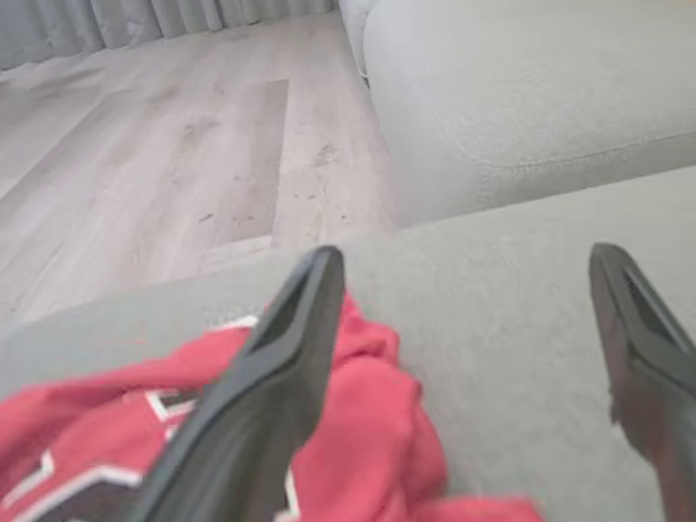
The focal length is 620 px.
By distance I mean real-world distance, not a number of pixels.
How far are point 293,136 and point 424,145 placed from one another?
1.078m

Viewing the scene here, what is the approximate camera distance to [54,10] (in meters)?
3.392

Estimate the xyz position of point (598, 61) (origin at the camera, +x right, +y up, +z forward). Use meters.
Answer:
(0.285, 0.230, 0.657)

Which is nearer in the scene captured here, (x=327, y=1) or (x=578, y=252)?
(x=578, y=252)

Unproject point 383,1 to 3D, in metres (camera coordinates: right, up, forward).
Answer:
(0.079, 0.587, 1.368)

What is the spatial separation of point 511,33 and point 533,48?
9.8 cm

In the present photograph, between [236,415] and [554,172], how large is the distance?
0.521 meters

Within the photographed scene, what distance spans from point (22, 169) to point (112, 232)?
677 millimetres

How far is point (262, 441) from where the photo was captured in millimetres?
78

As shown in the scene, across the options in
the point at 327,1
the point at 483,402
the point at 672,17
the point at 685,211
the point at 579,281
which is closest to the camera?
the point at 483,402

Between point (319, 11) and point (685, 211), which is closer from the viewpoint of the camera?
point (685, 211)

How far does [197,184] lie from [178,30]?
7.374ft

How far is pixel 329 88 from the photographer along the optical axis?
206.9cm

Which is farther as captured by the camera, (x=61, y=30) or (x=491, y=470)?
(x=61, y=30)

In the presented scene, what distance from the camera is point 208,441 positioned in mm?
75

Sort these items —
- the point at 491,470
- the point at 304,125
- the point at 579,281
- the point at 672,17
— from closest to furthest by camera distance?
the point at 491,470 < the point at 579,281 < the point at 672,17 < the point at 304,125

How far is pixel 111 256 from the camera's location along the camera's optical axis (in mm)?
1331

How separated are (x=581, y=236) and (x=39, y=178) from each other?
5.844 ft

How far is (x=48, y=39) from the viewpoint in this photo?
135.97 inches

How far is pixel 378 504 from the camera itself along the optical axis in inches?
7.26

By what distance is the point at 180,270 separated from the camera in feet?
3.976

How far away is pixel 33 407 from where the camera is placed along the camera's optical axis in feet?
0.662

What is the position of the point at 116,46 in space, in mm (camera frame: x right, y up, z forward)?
(-1221, 1156, 3481)
